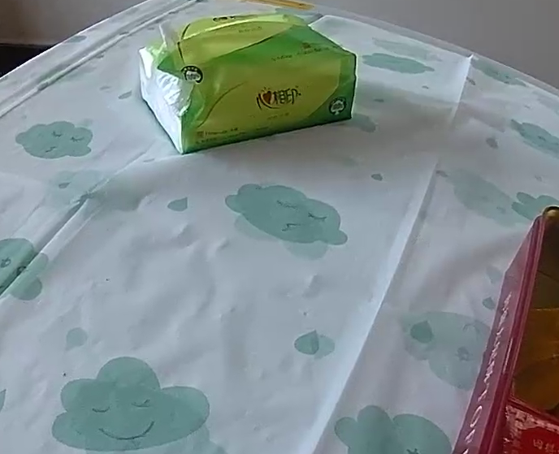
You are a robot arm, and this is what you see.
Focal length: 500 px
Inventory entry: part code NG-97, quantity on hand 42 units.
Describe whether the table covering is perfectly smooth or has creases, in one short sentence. The table covering has visible creases and wrinkles.
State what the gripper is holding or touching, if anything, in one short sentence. No gripper is visible in the photo, so nothing can be seen being held or touched.
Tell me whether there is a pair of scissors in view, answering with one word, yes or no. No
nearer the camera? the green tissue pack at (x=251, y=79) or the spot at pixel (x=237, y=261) The spot at pixel (x=237, y=261).
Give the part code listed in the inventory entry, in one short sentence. The part code is NG-97.
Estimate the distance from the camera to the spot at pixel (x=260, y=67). ~326 mm.
